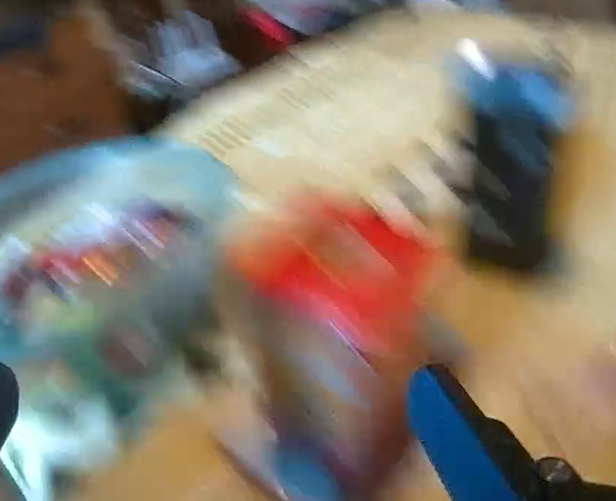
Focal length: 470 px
In terms of depth, which comes first from the camera: the point at 255,20 or the point at 161,476?
A) the point at 255,20 B) the point at 161,476

B)

Looking at this photo, what's the depth of the point at 272,118?
A) 150.5 centimeters B) 77.3 centimeters C) 39.7 centimeters

B)

How far is the point at 76,134 from where the picture was taken?
A) 580.5 centimeters B) 265.5 centimeters C) 55.6 centimeters D) 121.5 centimeters

D)

Guess how far the point at 370,233 is from the lens.
A) 6.8 centimeters B) 12.6 centimeters C) 23.1 centimeters

C)

Say the depth of the point at 17,97.
A) 36.7 centimeters B) 21.8 centimeters C) 104.5 centimeters D) 62.0 centimeters

C)

